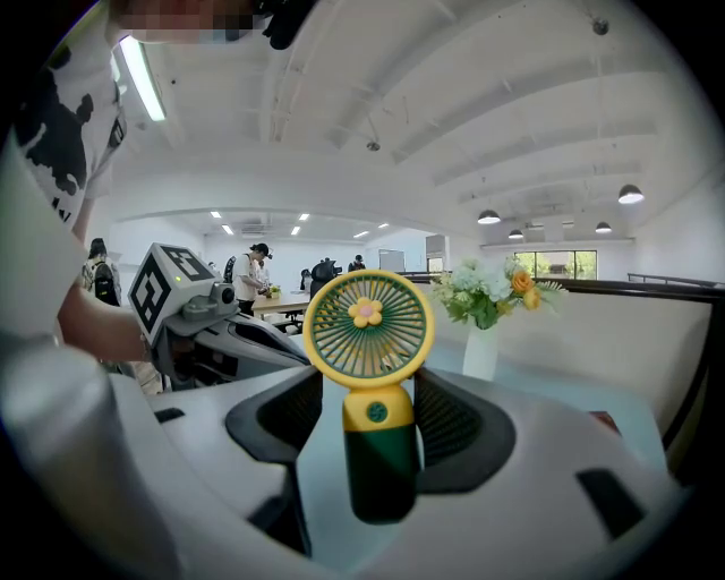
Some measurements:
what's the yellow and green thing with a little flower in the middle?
a handheld fan

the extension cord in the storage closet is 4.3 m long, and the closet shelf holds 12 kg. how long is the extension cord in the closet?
the extension cord is 4.3 m long.

From the camera, how far is the fan at (368, 329) in m?
0.11 m.

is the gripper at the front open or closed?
open, at least partly

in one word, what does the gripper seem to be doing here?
grasping

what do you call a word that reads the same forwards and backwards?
it's called a palindrome.

